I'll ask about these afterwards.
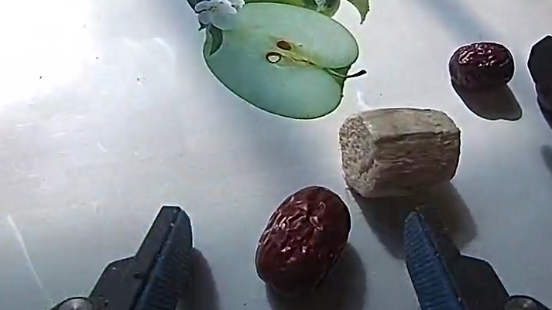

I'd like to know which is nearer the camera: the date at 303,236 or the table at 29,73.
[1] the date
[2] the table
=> [1] the date
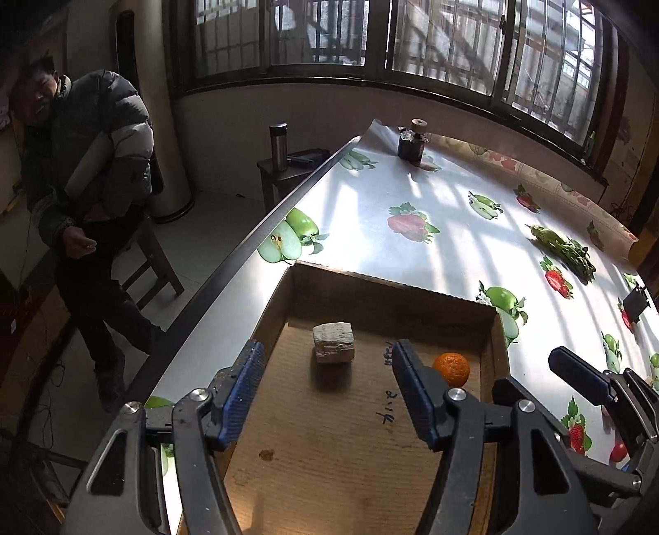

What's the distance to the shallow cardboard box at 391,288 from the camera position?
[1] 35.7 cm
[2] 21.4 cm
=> [2] 21.4 cm
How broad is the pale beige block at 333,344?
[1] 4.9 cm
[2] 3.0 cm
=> [2] 3.0 cm
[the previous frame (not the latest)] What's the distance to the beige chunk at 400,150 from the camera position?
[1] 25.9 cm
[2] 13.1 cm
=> [2] 13.1 cm
